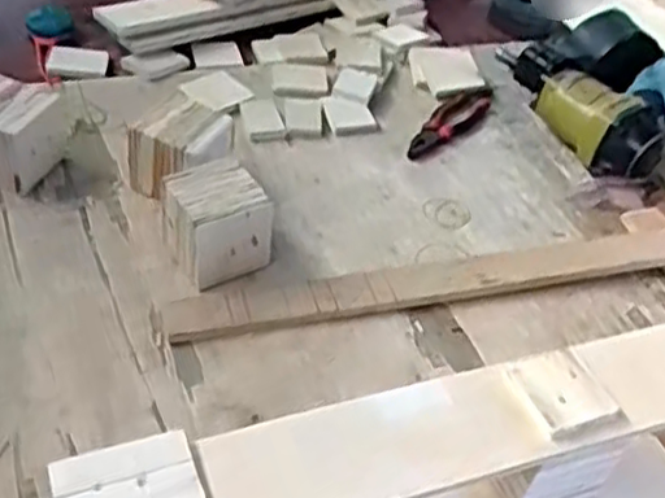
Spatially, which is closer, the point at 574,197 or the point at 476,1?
the point at 574,197

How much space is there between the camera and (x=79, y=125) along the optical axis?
3.632ft

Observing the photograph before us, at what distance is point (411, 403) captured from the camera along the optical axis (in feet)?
2.162

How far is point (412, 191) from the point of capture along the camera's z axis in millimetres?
1074

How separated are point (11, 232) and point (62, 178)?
0.091m

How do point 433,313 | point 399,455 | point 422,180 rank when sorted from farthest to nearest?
point 422,180 → point 433,313 → point 399,455

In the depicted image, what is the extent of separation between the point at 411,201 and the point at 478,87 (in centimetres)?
24.2

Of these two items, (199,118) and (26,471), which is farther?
(199,118)

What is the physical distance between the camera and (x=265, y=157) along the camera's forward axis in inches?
44.02

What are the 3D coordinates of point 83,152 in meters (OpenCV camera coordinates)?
(-0.317, -0.123, 1.090)

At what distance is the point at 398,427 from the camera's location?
0.641 m

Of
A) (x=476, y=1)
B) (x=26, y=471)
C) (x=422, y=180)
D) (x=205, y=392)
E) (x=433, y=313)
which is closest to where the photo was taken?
(x=26, y=471)

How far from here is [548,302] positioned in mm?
982

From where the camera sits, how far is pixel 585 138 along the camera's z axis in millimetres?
1120

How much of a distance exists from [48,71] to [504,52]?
2.128 ft

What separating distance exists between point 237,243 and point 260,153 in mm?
235

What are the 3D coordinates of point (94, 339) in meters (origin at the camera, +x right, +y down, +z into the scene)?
(-0.243, 0.092, 0.871)

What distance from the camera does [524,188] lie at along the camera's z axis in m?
1.111

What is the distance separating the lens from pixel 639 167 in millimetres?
1113

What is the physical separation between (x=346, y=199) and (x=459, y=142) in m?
0.210

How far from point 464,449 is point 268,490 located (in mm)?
146

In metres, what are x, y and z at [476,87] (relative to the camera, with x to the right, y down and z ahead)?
(0.199, -0.224, 1.202)
